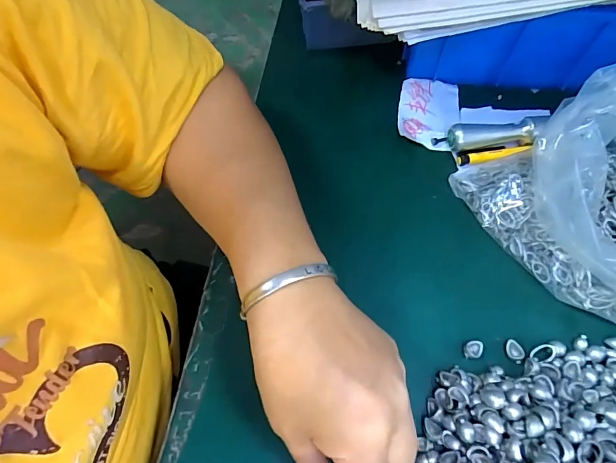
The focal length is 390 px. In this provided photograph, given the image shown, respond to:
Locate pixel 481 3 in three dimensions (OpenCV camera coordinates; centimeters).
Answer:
(11.1, -14.6, 24.1)

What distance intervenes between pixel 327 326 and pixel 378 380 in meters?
0.033

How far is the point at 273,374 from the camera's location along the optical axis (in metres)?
0.185

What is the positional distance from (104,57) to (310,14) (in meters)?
0.207

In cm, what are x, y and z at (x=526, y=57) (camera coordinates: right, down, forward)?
(17.6, -14.1, 30.5)

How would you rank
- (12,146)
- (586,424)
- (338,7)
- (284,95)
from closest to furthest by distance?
(12,146) < (586,424) < (338,7) < (284,95)

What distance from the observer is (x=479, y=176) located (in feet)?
0.965

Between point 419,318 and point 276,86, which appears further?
point 276,86

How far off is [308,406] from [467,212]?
0.632 feet

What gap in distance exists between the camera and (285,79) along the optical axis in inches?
14.09

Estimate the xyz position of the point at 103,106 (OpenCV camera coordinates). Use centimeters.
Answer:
(-10.0, -6.2, 18.8)

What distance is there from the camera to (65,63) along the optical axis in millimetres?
161

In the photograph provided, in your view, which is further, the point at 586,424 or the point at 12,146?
the point at 586,424

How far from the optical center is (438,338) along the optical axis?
26.3 centimetres

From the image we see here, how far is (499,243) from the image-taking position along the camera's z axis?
11.06 inches

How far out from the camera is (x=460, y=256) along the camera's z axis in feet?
0.946

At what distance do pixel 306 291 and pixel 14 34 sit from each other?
15.8 centimetres

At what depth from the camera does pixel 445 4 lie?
0.245m

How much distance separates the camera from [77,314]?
0.594 feet

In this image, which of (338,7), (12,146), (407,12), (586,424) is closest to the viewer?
(12,146)

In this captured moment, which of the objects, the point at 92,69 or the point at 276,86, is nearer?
the point at 92,69

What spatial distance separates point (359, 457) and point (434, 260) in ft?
0.517

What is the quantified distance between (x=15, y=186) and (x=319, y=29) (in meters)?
0.269
